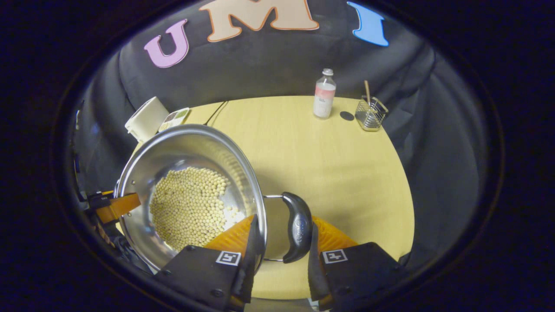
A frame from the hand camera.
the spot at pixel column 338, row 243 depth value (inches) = 3.0
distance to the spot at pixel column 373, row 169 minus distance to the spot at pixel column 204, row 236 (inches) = 6.1
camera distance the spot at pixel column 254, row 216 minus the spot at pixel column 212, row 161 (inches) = -3.0
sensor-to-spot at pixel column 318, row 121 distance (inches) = 17.2
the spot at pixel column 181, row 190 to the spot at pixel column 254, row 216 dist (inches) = 6.7
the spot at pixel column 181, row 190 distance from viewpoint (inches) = 8.0
